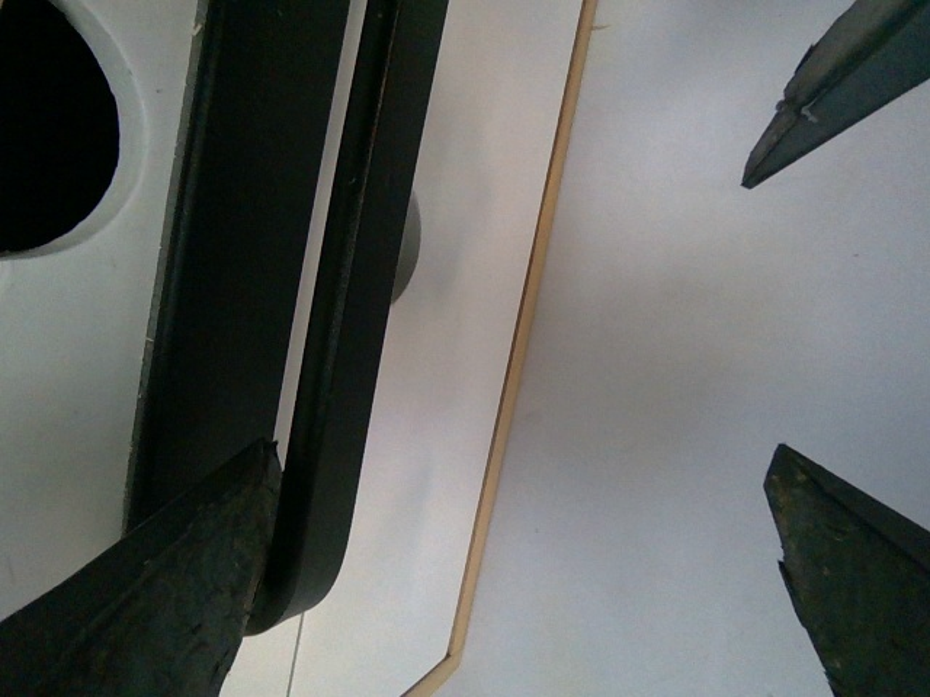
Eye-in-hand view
sensor-to-drawer at pixel [79, 378] distance (centimetres)	8.9
the drawer at pixel [79, 378] left/right of gripper	left
